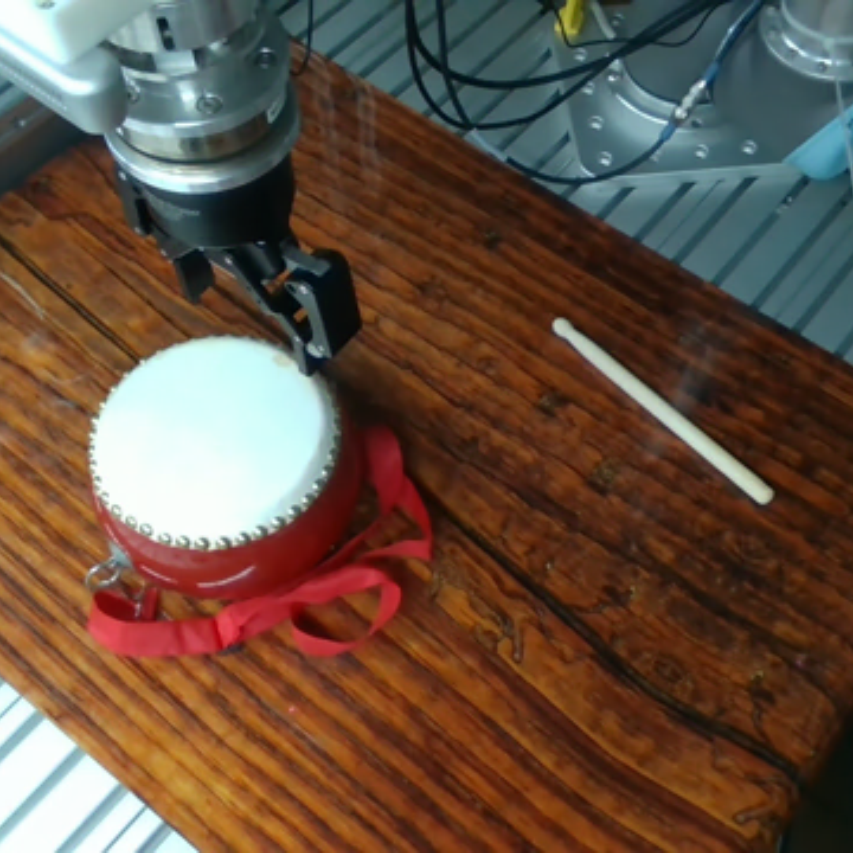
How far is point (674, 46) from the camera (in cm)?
93.6
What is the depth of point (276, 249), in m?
0.555
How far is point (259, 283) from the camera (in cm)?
57.2
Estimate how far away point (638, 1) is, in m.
0.946
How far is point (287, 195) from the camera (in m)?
0.540
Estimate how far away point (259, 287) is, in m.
0.572
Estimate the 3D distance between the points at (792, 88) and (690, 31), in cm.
11.6
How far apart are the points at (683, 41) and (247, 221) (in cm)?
54.5
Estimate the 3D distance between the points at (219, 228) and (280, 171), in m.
0.040
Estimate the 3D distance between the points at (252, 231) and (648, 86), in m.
0.576
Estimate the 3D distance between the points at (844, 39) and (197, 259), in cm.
49.9
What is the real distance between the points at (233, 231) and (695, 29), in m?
0.549
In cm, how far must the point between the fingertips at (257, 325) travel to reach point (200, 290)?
4.4
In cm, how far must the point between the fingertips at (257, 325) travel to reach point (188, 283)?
4.7
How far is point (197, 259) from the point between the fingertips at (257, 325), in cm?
5.1
